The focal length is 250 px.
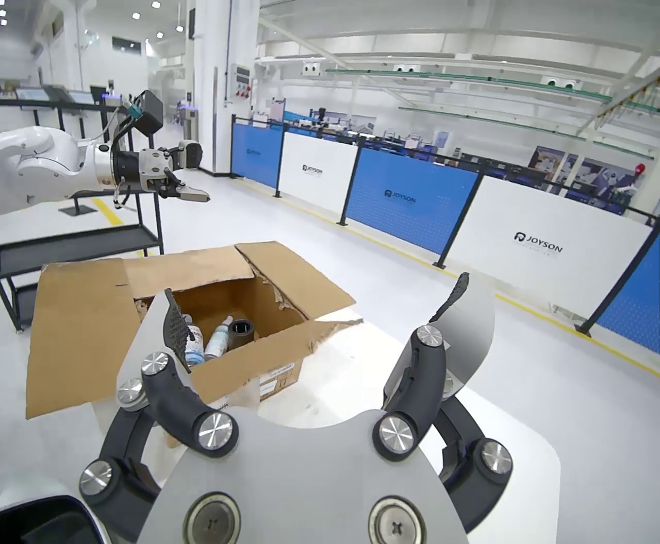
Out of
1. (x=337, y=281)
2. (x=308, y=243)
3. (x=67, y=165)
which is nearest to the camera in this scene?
(x=67, y=165)

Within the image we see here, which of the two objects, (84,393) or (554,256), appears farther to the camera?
(554,256)

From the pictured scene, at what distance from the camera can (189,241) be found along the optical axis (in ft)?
7.55

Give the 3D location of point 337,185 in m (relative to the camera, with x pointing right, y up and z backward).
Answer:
(0.303, 1.131, -3.533)

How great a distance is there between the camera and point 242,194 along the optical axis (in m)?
3.93

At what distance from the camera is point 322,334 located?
401 mm

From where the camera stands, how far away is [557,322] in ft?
7.02

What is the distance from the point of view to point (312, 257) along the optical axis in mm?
2472

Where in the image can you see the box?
(206, 289)

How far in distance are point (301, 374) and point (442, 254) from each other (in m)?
2.81

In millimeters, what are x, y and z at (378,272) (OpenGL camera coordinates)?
(609, -74, -2438)

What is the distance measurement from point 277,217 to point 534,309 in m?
3.05

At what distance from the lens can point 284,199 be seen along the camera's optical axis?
4.17 m

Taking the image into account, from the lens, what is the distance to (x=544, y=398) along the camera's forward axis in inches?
53.89

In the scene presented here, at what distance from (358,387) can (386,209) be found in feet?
9.65

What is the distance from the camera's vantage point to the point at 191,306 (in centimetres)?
56.3

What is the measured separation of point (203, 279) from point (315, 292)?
210 mm

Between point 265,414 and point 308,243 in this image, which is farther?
point 308,243
